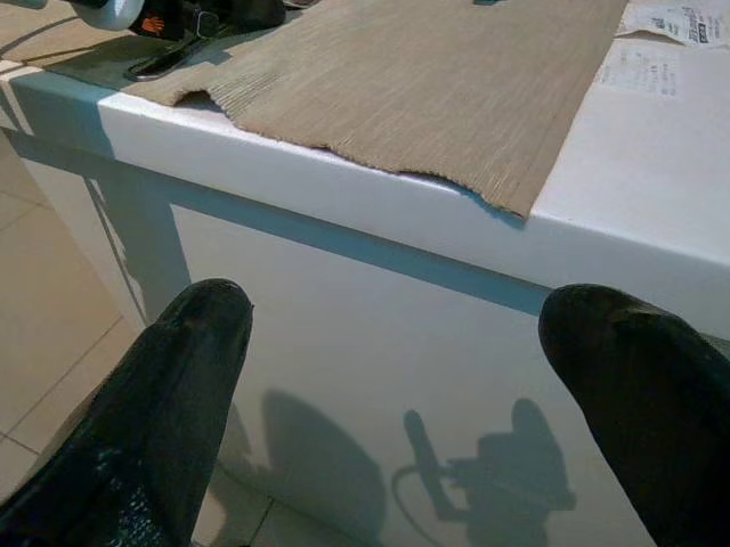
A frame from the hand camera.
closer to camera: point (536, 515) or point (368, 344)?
Point (368, 344)

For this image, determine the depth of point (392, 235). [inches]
Roughly 8.0 inches

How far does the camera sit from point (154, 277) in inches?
Roughly 14.5 inches

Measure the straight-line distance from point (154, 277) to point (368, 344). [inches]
Roughly 7.4 inches

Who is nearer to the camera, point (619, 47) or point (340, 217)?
Point (340, 217)

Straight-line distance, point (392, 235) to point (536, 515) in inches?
Roughly 11.6 inches

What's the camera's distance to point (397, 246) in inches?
Roughly 8.6 inches

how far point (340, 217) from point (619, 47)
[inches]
Roughly 8.3 inches

